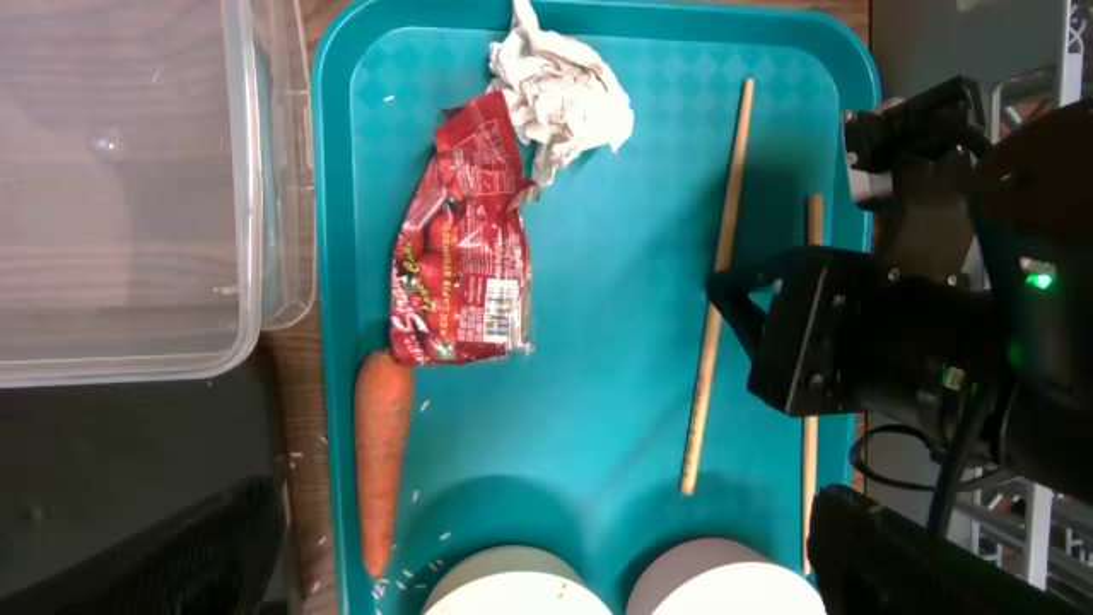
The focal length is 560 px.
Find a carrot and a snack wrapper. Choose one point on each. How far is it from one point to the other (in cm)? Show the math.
Carrot: at (385, 378), depth ≈ 27.8 cm
Snack wrapper: at (461, 267), depth ≈ 28.1 cm
Gap across the image ≈ 6.8 cm
Depth gap = 28.1 - 27.8 = 0.3 cm
Total distance = √(gap across the image² + depth gap²) = √(6.8² + 0.3²) = 6.8 cm
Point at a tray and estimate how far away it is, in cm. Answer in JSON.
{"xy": [543, 453], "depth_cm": 32.3}
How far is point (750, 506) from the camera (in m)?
0.348
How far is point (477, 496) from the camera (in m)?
0.320
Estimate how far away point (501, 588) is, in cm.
28.2
